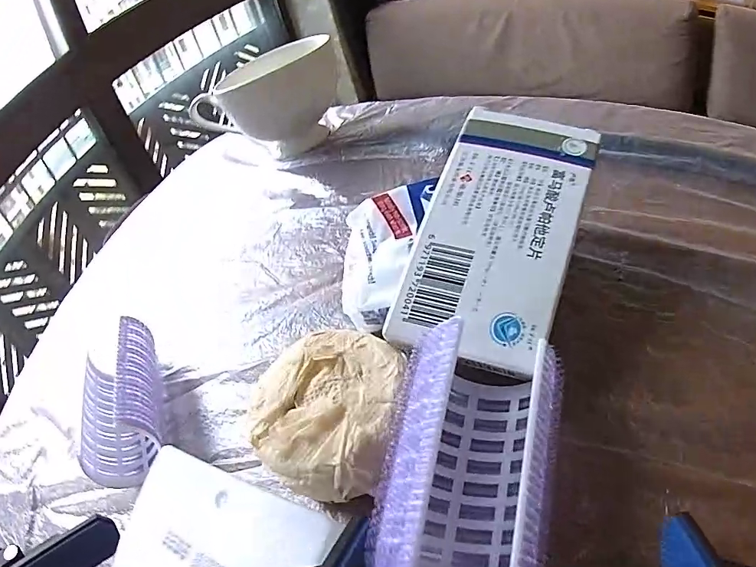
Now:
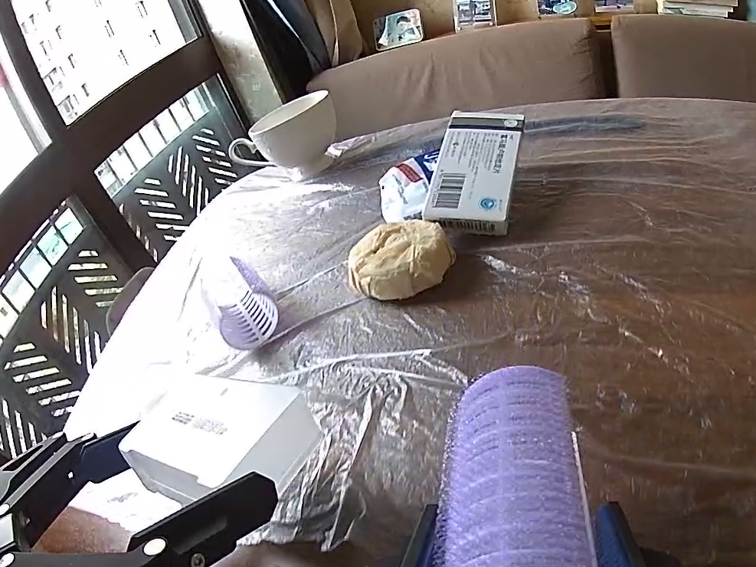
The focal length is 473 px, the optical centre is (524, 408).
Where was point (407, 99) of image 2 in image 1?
[475, 46]
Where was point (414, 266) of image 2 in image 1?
[343, 475]
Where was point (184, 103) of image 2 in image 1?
[229, 15]
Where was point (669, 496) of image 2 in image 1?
out of view
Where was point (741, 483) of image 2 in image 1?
out of view
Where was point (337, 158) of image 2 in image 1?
[333, 133]
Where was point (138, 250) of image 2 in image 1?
[149, 170]
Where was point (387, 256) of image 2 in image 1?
[301, 434]
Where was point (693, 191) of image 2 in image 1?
out of view
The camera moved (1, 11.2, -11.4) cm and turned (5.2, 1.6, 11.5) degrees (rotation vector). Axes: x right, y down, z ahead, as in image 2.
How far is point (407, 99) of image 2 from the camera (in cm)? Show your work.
Match in image 1: (475, 46)
Lens distortion: too large to triangulate
Estimated depth ~ 122.1 cm
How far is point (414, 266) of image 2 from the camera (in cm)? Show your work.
Match in image 1: (343, 475)
Lens distortion: too large to triangulate
Estimated depth ~ 23.1 cm
